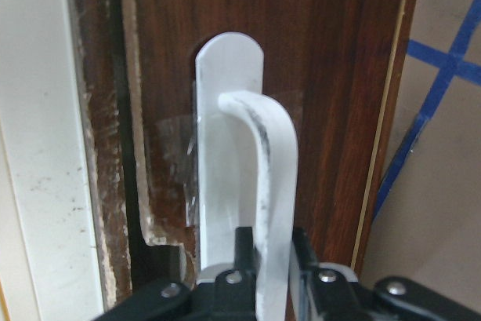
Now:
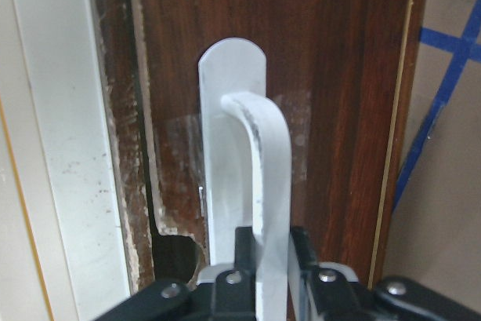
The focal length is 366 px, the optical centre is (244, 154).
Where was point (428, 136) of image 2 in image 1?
[411, 150]
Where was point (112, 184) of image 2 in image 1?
[87, 201]
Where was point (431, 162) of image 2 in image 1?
[413, 174]
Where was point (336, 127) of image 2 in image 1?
[324, 138]
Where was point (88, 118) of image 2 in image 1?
[62, 129]
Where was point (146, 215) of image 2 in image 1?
[125, 235]
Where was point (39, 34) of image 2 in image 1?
[6, 31]
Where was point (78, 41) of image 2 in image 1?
[53, 42]
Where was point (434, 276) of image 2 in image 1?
hidden
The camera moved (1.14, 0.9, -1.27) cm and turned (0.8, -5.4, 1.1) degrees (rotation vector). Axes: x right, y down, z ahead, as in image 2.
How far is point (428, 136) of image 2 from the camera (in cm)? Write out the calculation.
Same point in image 1: (411, 150)
Lens distortion: small
Without the rotation = (411, 150) rotated by (-0.8, 5.4, -1.1) degrees = (455, 151)
Shift in x = 455 - 428 = 27 px
Pixels from centre = 455 - 244 = 211 px
Depth = (focal length * move right - pixels from centre * move ahead) / shift = (366 * 1.14 - 211 * (-1.27)) / 27 = (417.24 - (-267.97)) / 27 = 685.21 / 27 = 25.4 cm
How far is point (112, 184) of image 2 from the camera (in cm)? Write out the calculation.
Same point in image 1: (87, 201)
Lens distortion: small
Without the rotation = (87, 201) rotated by (-0.8, 5.4, -1.1) degrees = (127, 207)
Shift in y = 207 - 184 = 23 px
Pixels from centre = 207 - 154 = 53 px
Depth = (focal length * move down - pixels from centre * move ahead) / shift = (366 * 0.9 - 53 * (-1.27)) / 23 = (329.4 - (-67.31)) / 23 = 396.71 / 23 = 17.2 cm
